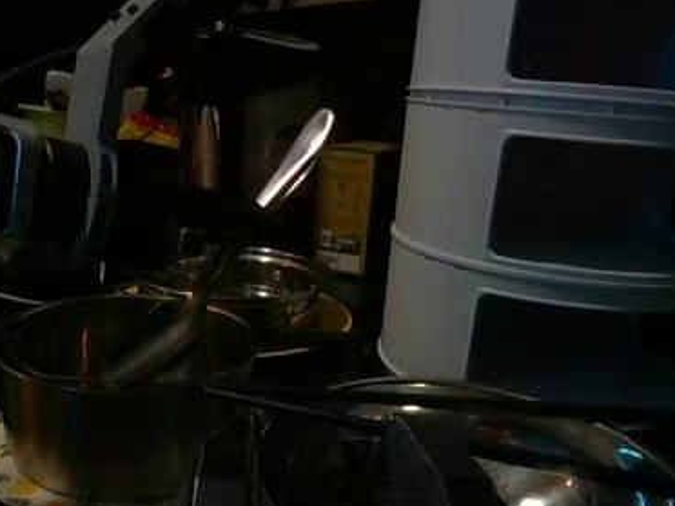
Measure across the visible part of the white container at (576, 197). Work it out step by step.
Actual size ≈ 10.7 cm
Opposite edges: (570, 281), (585, 100)
Size in pixels = √((585 - 570)² + (281 - 100)²) = 182 px
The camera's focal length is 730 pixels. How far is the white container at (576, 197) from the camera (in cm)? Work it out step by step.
Distance from the camera = focal length × actual size / size in pixels = 730 × 10.7 / 182 = 42.9 cm
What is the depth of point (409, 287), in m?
0.530
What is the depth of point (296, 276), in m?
0.672
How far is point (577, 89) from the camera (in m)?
0.422
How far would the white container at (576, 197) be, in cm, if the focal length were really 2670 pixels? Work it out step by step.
Distance from the camera = focal length × actual size / size in pixels = 2670 × 10.7 / 182 = 157.0 cm
